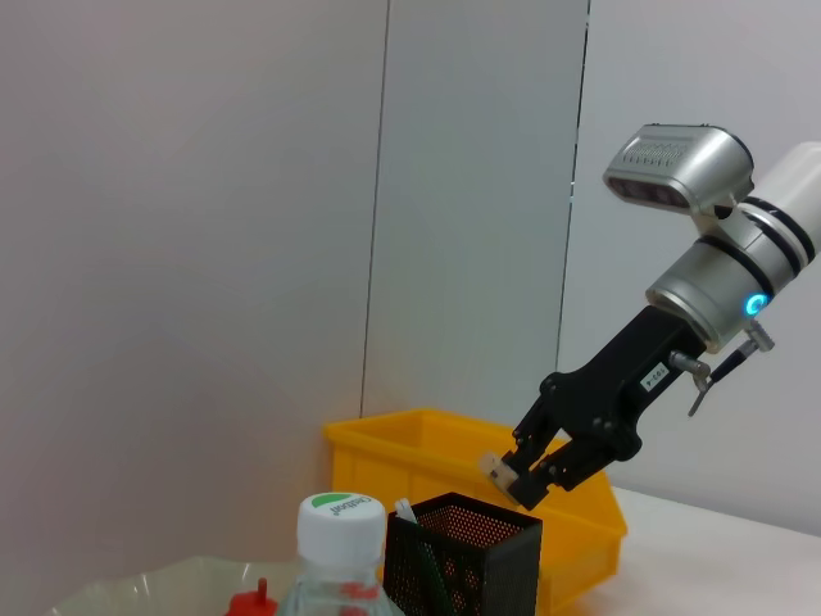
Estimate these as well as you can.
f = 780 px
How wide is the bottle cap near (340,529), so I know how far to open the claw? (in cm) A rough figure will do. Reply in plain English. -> Measured across, the bottle cap near (340,529) comes to 3 centimetres.
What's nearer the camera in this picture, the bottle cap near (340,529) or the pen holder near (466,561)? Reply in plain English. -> Of the bottle cap near (340,529) and the pen holder near (466,561), the one in front from the camera's view is the bottle cap.
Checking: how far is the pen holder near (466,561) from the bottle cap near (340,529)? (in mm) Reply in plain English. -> In the real scene, the pen holder near (466,561) and the bottle cap near (340,529) are separated by 193 millimetres, point to point.
